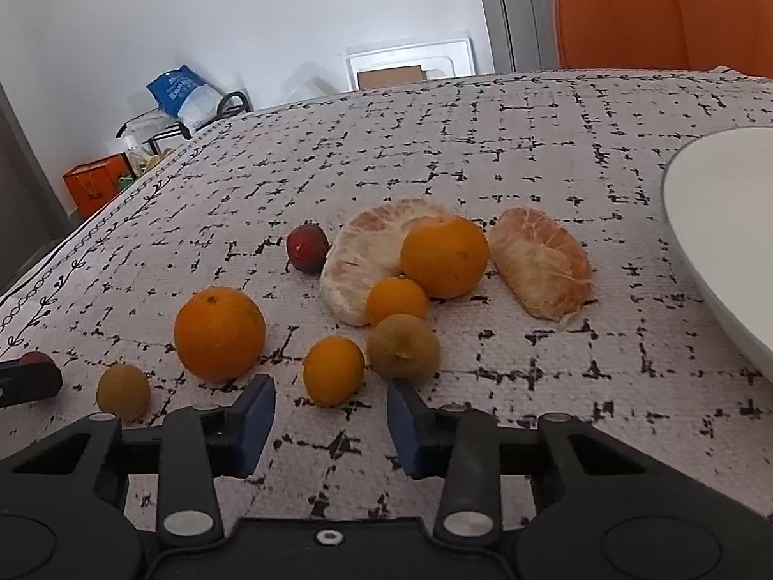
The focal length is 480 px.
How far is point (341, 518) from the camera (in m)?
0.14
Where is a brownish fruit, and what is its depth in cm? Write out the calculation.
Pixel: (404, 346)
Endpoints: (366, 340), (440, 355)
Span in the image = sqrt((440 - 366)**2 + (355 - 340)**2) = 76 px
Physical span ~ 2.7 cm
Distance from the camera = focal length * physical span / span in the image = 480 * 2.7 / 76 = 17.1 cm
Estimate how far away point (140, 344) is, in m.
0.24
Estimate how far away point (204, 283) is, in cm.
27.6
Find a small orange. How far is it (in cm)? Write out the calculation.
Pixel: (334, 370)
Endpoints: (333, 335), (333, 406)
Span in the image = 406 - 335 = 71 px
Physical span ~ 2.7 cm
Distance from the camera = focal length * physical span / span in the image = 480 * 2.7 / 71 = 18.3 cm
